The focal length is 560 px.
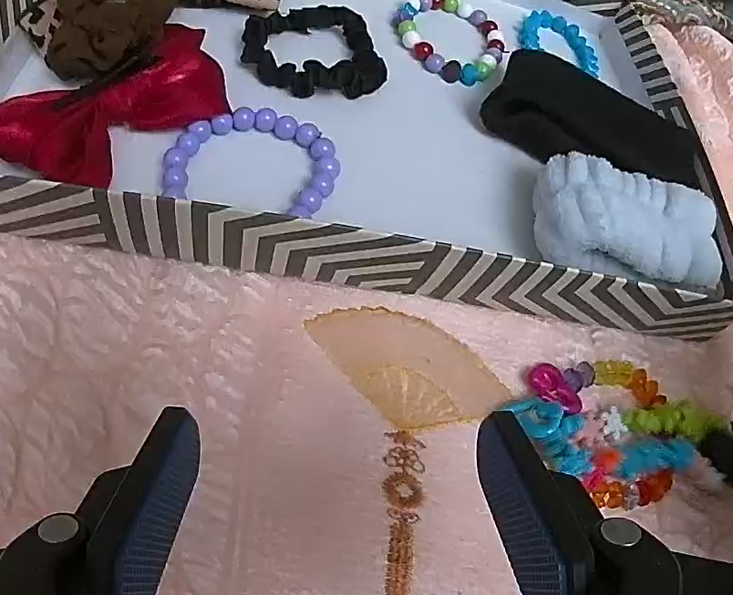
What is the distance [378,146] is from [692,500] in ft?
0.627

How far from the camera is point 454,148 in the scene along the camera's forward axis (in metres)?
0.238

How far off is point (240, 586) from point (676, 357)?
0.626ft

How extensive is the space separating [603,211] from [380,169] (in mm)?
89

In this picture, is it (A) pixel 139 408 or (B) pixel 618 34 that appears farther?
(B) pixel 618 34

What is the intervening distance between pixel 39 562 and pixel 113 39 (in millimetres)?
200

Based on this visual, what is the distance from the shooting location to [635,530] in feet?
0.248

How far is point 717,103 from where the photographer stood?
1.096 feet

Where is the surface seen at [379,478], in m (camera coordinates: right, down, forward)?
(0.004, 0.055, 0.165)

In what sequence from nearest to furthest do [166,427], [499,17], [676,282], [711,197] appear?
[166,427], [676,282], [711,197], [499,17]

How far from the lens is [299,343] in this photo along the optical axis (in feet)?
0.595

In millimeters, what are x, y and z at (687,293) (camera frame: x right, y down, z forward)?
(120, -1, 185)

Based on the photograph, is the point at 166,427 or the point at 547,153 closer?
the point at 166,427

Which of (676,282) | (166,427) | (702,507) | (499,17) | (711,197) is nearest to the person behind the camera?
(166,427)

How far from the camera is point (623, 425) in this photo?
187 mm

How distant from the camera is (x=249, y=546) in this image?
0.145 meters

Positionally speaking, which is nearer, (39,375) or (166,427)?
(166,427)

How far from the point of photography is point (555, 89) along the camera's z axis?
0.763 ft

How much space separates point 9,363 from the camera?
0.495 ft

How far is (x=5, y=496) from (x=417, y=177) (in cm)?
18.9

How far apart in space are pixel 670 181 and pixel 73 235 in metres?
0.243

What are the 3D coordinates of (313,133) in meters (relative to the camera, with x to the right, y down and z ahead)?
(-0.021, -0.065, 0.215)

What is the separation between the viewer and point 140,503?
0.082 m
